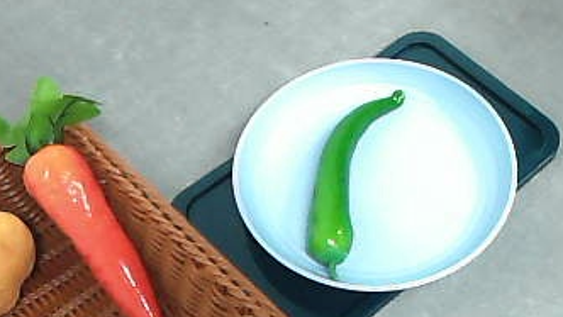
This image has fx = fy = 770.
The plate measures 19.7cm across.
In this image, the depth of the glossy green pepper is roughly 51.1cm.
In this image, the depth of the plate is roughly 55.8cm.
